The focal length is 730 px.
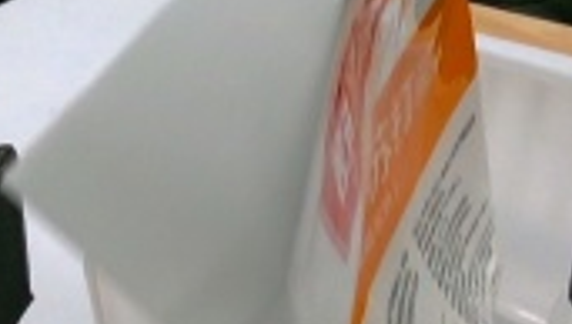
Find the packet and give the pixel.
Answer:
(316, 212)

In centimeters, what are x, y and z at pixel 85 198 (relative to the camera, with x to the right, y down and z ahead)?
(-1.5, 0.3, 5.3)

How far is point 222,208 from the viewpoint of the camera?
64mm

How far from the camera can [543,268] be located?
23.4 centimetres

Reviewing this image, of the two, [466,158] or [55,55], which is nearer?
[466,158]

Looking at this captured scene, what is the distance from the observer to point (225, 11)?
6.5 centimetres

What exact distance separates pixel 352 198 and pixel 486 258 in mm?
120

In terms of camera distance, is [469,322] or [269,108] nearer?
[269,108]

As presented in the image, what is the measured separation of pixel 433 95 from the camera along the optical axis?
16.9 centimetres

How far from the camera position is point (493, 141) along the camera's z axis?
0.745ft

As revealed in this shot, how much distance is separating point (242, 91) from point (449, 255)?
0.128m

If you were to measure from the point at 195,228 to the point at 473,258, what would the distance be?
0.147 m

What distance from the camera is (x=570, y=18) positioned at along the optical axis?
171.9cm

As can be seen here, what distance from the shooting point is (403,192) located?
15.8cm

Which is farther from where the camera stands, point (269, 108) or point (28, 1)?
point (28, 1)

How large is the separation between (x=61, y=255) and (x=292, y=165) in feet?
0.759

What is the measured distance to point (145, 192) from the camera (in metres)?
0.057

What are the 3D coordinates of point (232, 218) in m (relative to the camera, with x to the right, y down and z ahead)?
(-0.005, 0.005, 0.065)
